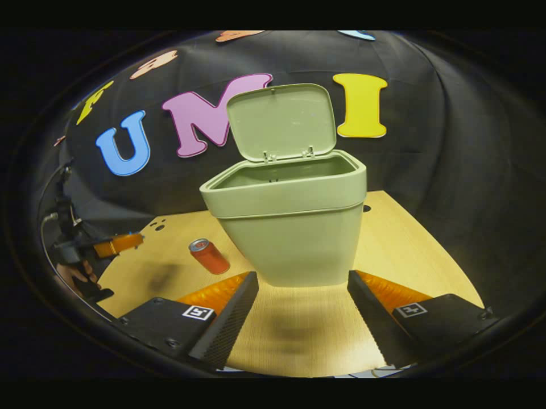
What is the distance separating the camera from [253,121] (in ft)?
1.06

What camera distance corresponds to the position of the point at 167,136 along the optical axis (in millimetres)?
496

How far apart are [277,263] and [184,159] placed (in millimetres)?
521

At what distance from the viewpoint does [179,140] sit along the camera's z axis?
1.674 feet

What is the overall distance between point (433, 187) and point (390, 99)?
0.51 meters

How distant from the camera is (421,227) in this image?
419 millimetres

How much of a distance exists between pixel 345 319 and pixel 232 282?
278 millimetres

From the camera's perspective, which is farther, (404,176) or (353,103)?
(404,176)

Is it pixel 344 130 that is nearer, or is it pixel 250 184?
pixel 250 184

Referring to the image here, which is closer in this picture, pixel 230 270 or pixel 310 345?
pixel 310 345

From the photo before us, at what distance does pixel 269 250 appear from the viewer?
263 mm

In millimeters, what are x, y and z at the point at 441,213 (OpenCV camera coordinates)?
(763, 39, 552)

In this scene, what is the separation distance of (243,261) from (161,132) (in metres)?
0.55

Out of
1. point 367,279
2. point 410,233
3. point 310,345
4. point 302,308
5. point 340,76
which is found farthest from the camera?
point 410,233

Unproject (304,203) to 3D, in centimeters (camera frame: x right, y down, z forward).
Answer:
(3.4, -0.2, 19.3)

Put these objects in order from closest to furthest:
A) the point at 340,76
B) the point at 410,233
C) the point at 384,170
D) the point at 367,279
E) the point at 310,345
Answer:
the point at 367,279
the point at 310,345
the point at 340,76
the point at 410,233
the point at 384,170

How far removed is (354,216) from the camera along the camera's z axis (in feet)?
0.68

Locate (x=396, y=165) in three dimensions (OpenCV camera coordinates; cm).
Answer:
(47.7, -18.4, 56.6)

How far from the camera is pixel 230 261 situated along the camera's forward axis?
0.49 meters

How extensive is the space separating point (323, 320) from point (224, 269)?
29.4 centimetres

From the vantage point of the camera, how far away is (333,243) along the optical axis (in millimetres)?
237

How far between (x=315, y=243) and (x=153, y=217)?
908 millimetres

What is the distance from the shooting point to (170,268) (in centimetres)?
51.0
